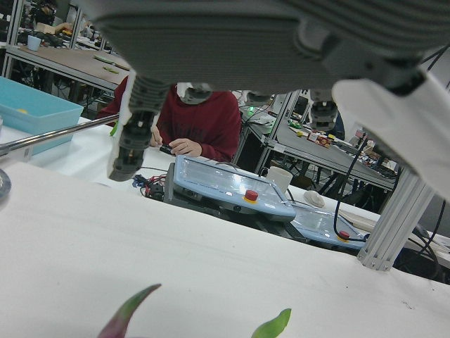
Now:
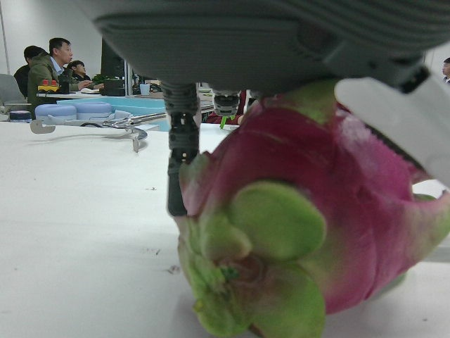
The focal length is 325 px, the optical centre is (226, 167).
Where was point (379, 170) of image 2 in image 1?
out of view
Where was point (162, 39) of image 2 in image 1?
on the gripper
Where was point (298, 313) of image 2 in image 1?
out of view
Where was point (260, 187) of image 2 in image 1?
out of view
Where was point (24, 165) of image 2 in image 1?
out of view
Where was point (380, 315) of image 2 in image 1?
out of view
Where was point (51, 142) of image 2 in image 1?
out of view
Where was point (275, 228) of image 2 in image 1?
out of view
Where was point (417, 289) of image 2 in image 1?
out of view
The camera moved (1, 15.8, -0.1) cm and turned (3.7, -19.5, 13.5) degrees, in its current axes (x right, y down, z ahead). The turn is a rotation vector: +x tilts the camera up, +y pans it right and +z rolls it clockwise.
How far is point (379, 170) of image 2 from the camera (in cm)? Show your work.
Same point in image 1: out of view, so can't triangulate
Estimated depth: about 11.6 cm
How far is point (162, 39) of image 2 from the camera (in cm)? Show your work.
Same point in image 1: it moves with the camera, so can't triangulate
Estimated depth: about 8.0 cm
